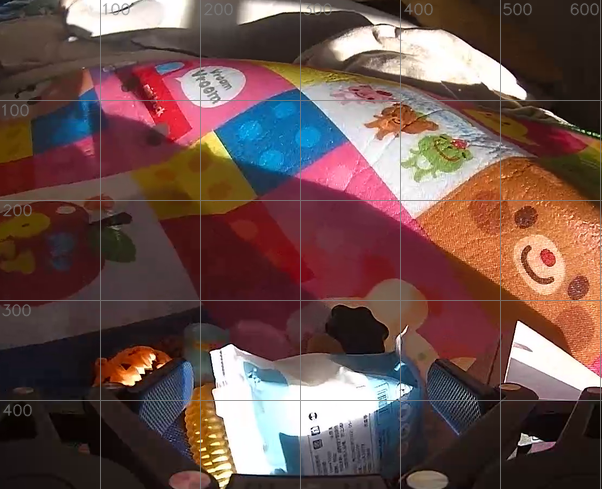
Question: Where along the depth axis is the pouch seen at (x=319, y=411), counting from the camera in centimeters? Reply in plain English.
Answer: The pouch seen at (x=319, y=411) sits about 15.4 cm away.

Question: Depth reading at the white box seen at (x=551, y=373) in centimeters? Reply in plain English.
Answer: I'd estimate 22.8 cm.

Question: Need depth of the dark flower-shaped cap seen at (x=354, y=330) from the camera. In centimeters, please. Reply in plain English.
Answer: That's 22.6 cm.

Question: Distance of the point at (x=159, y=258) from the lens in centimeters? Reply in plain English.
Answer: Approximately 28.0 cm.

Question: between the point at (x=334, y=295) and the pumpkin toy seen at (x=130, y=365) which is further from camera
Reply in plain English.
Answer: the point at (x=334, y=295)

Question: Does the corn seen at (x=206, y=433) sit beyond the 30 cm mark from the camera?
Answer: Nope

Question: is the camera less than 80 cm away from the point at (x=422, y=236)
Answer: Yep

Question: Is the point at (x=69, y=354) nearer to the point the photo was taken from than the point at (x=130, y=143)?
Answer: Yep

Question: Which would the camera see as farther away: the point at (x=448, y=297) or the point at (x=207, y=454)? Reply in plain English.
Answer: The point at (x=448, y=297) is deeper.

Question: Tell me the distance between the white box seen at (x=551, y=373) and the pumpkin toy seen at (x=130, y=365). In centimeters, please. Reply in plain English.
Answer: That's roughly 26.2 cm.

